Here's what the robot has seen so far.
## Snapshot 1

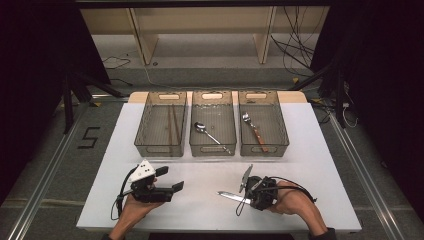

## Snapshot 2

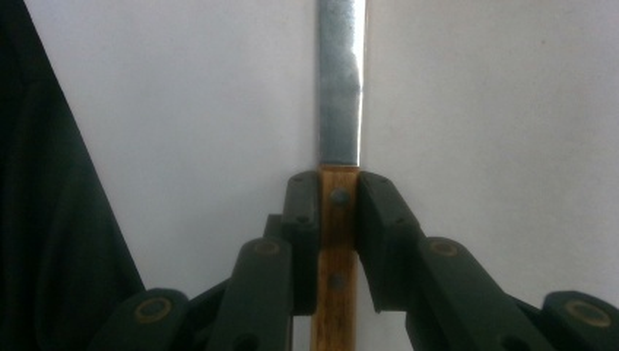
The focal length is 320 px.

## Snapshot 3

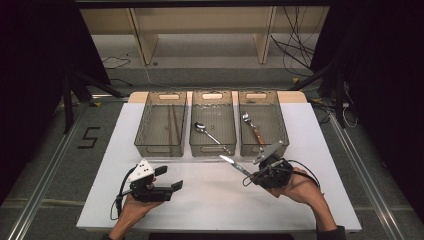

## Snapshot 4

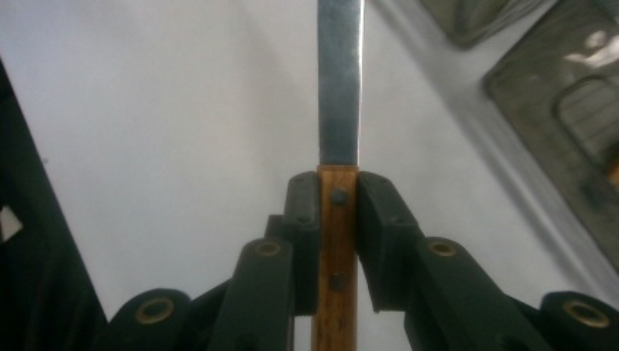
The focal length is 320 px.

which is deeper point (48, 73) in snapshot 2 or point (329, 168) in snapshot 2 That's point (48, 73) in snapshot 2.
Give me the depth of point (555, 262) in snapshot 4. Approximately 16.6cm.
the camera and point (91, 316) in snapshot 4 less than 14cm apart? No.
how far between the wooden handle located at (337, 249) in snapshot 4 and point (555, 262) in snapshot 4 It comes to 14.7cm.
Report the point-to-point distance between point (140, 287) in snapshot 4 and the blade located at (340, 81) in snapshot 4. Roughly 15.0cm in a straight line.
